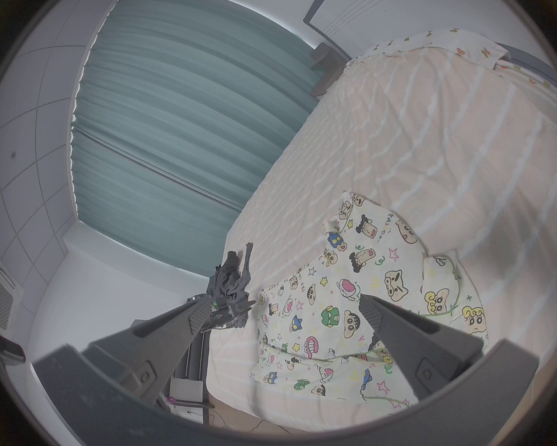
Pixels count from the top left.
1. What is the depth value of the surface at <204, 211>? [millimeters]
1771 millimeters
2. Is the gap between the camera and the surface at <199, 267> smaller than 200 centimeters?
no
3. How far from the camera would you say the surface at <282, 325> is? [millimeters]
425 millimeters
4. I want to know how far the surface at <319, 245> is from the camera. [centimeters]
44.0 centimeters
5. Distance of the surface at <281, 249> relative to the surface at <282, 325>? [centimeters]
28.0 centimeters
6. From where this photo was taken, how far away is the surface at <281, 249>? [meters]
0.620 meters
